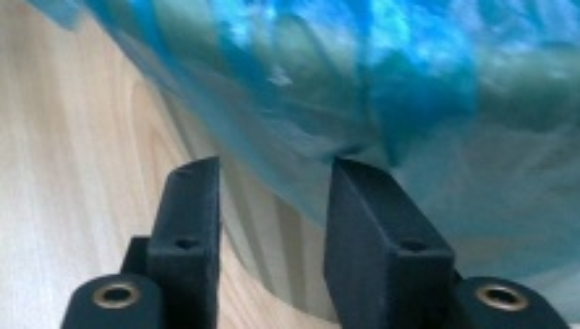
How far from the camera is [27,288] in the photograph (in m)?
0.269

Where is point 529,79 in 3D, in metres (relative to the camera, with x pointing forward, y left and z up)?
(0.105, -0.041, 0.015)

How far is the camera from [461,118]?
0.111 metres

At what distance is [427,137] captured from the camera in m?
0.103

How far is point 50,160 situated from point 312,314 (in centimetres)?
17.0

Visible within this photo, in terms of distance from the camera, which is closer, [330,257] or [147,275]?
[147,275]

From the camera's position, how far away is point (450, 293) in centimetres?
7.5

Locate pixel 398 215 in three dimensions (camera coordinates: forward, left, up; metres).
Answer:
(0.086, -0.016, -0.008)

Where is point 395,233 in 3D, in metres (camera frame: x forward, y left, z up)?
(0.080, -0.014, -0.010)

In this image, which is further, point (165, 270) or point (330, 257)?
point (330, 257)

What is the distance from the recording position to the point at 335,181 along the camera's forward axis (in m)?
0.107

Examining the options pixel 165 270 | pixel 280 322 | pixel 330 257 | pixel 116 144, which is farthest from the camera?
pixel 116 144

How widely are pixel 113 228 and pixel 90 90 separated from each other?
0.099 meters

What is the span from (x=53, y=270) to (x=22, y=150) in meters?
0.082

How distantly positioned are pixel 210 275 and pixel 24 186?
265 mm

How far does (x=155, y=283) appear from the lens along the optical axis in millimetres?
73

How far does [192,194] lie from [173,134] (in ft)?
0.759

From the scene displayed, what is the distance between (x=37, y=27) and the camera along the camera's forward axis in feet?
1.207

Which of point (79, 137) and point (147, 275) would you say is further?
point (79, 137)

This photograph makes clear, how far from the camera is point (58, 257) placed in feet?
0.913

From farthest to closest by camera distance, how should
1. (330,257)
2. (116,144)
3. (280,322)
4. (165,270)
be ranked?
1. (116,144)
2. (280,322)
3. (330,257)
4. (165,270)

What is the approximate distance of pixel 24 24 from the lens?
0.369 metres

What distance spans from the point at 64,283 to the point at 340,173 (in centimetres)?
21.6
